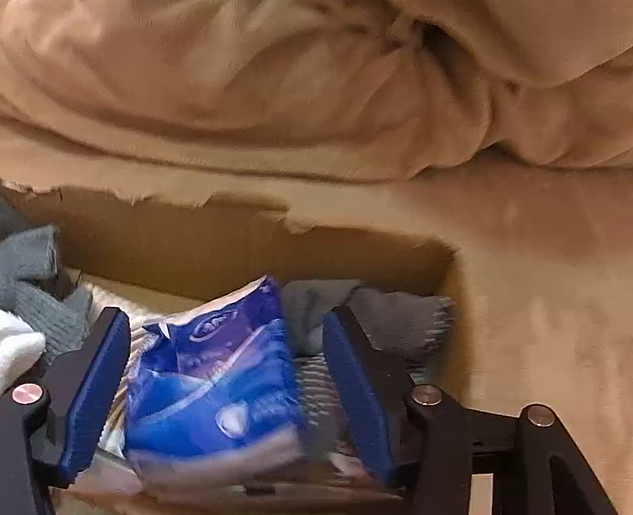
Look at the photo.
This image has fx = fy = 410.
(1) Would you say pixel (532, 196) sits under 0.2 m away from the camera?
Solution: No.
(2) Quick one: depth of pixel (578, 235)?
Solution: Around 0.263 m.
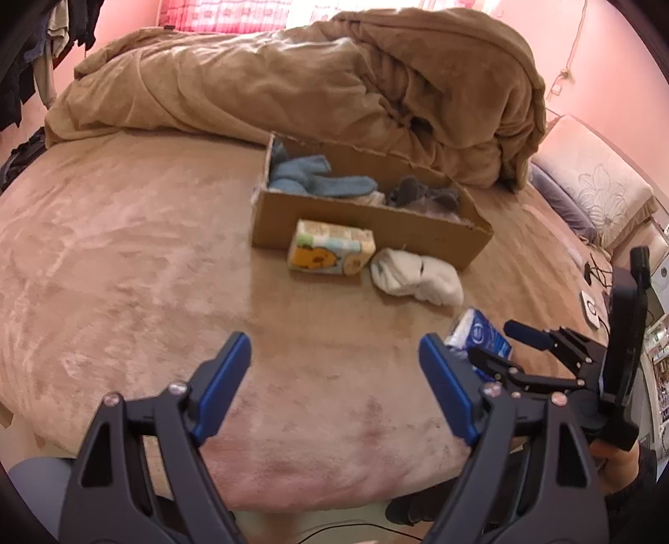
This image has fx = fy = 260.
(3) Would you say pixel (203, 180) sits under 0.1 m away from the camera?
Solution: No.
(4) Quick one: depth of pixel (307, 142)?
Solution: Around 0.268 m.
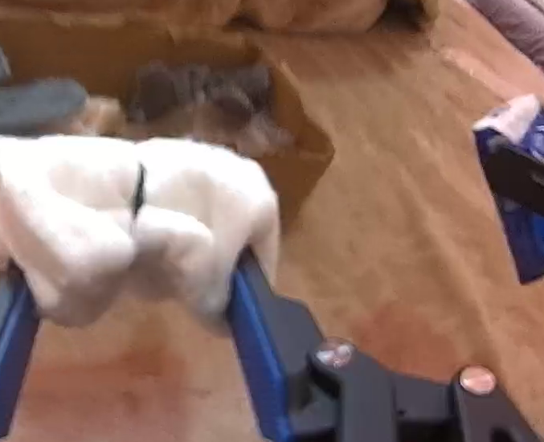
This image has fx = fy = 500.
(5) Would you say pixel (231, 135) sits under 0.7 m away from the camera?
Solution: Yes.
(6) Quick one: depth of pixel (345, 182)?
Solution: Around 0.392 m.
